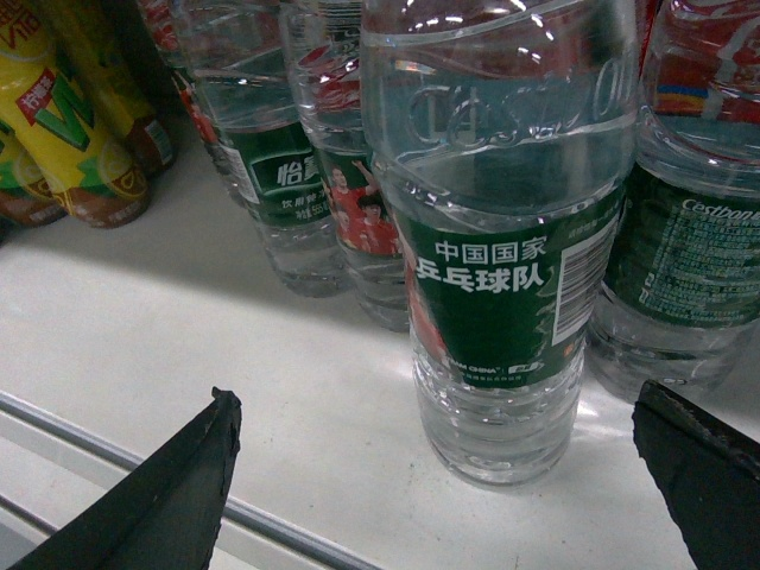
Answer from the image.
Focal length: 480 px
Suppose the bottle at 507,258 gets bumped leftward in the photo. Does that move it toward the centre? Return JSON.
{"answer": "yes"}

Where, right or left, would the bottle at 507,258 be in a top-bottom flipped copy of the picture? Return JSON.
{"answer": "right"}

